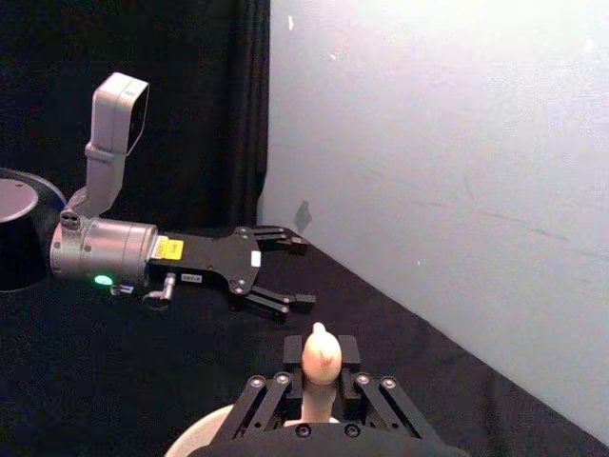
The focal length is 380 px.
**Give the 3D distance separating pixel (355, 55) and pixel (409, 150). Measure in mm. Number only.**
212

**Camera distance of pixel (355, 55) in mm? Number only.**
636

**Depth estimate for pixel (466, 347), please. Measure in mm. Number only.**
486

**How much is the distance from pixel (206, 206) to pixel (466, 347) in mm? Number only.**
699

**Measured from the camera, is pixel (245, 415) farther than pixel (206, 206)? Yes or no?**
No.

